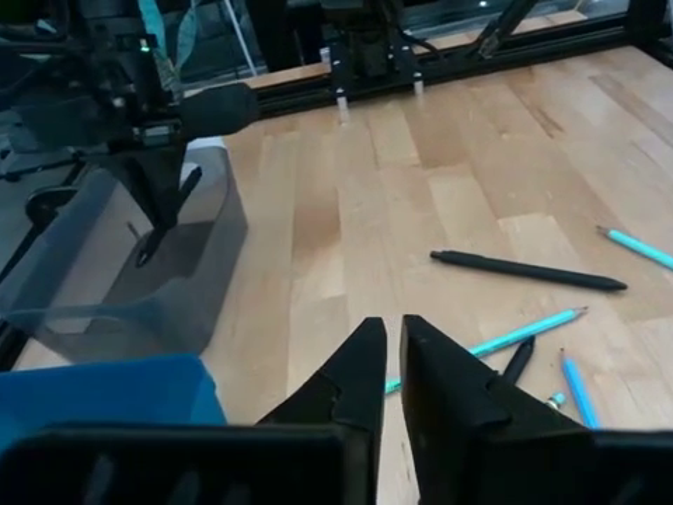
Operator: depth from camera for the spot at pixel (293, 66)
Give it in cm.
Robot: roughly 97.7 cm
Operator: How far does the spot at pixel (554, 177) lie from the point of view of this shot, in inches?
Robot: roughly 17.0 in
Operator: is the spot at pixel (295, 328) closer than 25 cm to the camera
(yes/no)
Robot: no
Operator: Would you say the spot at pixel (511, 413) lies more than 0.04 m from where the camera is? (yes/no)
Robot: yes
